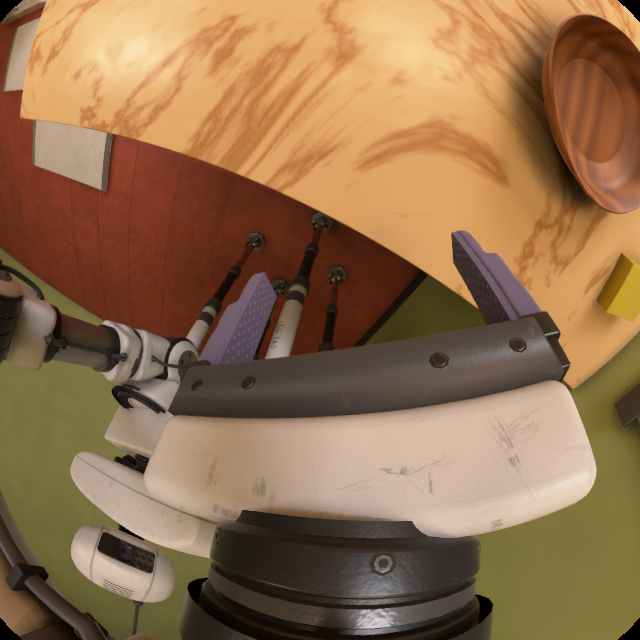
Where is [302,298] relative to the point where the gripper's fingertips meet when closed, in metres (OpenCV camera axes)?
(-0.067, -0.024, 0.530)

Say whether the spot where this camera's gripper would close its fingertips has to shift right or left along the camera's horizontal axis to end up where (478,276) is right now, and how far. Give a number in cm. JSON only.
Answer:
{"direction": "right", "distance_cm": 4.5}

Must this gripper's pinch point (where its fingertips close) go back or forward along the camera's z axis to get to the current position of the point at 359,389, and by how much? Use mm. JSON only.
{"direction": "back", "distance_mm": 90}

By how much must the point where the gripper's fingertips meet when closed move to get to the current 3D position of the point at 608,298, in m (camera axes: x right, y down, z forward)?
(0.363, 0.003, 0.050)

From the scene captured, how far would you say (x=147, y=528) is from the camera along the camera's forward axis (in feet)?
0.645

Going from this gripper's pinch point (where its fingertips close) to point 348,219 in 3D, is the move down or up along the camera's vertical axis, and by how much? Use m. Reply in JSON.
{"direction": "up", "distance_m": 0.059}

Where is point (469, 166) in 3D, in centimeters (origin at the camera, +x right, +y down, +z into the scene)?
(12.8, -13.1, 17.3)

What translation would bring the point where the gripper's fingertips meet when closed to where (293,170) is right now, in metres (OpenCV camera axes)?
(-0.044, -0.096, 0.052)

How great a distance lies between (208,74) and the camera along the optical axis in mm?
140

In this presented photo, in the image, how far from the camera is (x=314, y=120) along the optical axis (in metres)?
0.169

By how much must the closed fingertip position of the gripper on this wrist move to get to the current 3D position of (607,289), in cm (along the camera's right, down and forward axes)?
(36.5, -0.9, 5.1)

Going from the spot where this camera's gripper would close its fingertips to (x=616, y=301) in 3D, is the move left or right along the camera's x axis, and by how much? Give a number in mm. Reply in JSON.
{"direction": "right", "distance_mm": 372}

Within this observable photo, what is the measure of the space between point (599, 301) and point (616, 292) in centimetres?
3.4

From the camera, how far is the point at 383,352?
0.064m

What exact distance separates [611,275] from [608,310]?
0.047m

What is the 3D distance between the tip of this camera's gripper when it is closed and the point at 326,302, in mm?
1272

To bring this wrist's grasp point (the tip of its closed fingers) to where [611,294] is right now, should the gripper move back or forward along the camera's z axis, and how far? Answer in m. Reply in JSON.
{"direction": "forward", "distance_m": 0.044}

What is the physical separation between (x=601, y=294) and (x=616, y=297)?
0.090ft

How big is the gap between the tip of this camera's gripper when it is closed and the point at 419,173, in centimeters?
11.7

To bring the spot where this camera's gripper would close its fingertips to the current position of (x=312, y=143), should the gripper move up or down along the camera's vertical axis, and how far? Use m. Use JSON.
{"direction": "up", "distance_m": 0.113}
